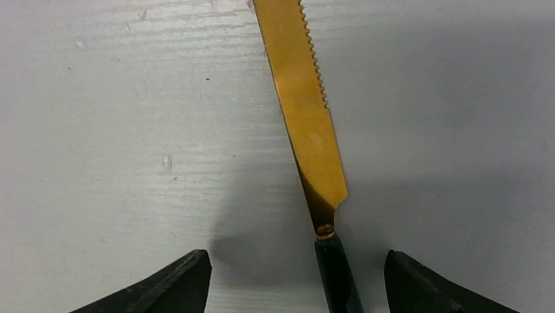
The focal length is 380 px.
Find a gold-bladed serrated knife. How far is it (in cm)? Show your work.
Position in the image: (280, 15)
Opposite edges: (303, 191), (345, 181)
Size in the image = √((345 - 303)² + (191 - 181)²) = 43 px
True size ≈ 1.5 cm
Depth = focal length × true size / size in the image = 380 × 1.5 / 43 = 13.3 cm
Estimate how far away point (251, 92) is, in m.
0.13
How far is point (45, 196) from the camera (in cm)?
15.4
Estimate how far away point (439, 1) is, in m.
0.12
